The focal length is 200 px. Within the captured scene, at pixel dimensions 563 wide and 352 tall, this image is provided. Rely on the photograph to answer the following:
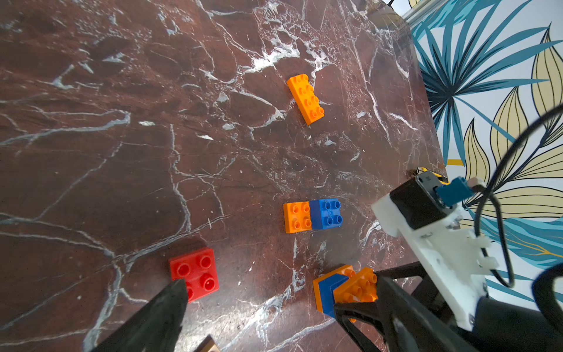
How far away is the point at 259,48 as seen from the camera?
0.261 m

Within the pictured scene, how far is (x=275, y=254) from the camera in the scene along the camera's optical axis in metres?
0.216

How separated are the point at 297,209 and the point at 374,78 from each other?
355 mm

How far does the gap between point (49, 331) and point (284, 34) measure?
0.367m

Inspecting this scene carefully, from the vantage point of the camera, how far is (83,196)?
142 millimetres

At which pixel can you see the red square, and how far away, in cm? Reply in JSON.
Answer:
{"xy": [196, 271], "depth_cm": 15.4}

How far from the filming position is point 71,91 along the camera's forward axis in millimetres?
149

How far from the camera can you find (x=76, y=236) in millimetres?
136

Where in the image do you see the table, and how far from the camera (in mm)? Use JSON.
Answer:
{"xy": [91, 137], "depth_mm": 151}

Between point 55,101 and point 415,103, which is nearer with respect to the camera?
point 55,101

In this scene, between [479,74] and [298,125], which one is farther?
[479,74]

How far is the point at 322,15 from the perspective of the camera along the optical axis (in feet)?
1.176

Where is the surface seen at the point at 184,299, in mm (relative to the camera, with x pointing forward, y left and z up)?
(94, 46, -55)

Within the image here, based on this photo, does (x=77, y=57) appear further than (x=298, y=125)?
No

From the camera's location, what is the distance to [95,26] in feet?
0.543

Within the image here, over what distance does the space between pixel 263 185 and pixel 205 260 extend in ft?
0.308

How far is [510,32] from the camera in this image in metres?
0.471

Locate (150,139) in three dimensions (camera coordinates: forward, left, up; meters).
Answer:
(0.172, 0.114, 0.030)
